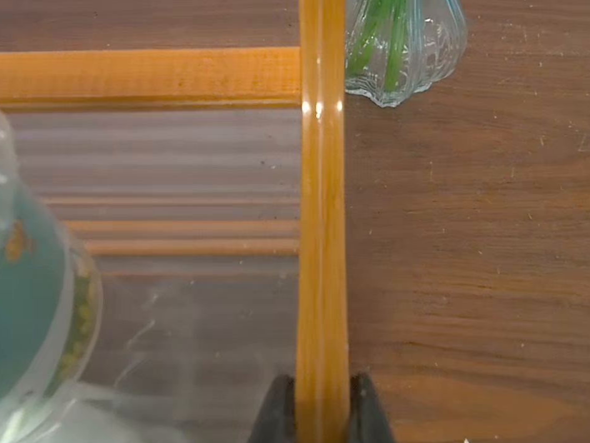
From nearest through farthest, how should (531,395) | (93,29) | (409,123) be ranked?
(531,395) → (409,123) → (93,29)

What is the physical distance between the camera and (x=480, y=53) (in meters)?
0.34

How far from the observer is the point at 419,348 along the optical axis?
25.6cm

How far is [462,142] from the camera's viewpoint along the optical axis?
12.21 inches

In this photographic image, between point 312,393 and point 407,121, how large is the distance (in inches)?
10.70

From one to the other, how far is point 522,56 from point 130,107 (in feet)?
1.10

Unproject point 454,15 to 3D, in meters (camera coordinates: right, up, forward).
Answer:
(0.110, 0.132, 0.270)

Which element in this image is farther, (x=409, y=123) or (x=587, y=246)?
(x=409, y=123)

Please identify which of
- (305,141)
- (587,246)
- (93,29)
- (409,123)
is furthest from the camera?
(93,29)

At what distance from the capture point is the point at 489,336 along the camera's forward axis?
0.839 ft

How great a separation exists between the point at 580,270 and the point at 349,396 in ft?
0.82

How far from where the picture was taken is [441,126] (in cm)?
31.8

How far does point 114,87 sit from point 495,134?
27.5 centimetres

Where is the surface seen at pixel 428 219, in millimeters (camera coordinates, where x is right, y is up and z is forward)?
(93, 3, 287)

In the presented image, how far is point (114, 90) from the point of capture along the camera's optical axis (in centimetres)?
14.1

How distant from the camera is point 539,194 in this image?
28.9 cm

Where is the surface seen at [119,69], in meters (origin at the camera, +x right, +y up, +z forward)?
(-0.061, 0.050, 0.144)

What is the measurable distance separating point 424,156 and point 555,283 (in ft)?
0.38

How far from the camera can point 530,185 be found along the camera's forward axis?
11.52 inches

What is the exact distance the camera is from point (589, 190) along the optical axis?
0.945ft

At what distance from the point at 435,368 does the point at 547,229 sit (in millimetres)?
119

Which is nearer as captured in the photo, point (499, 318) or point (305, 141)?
point (305, 141)
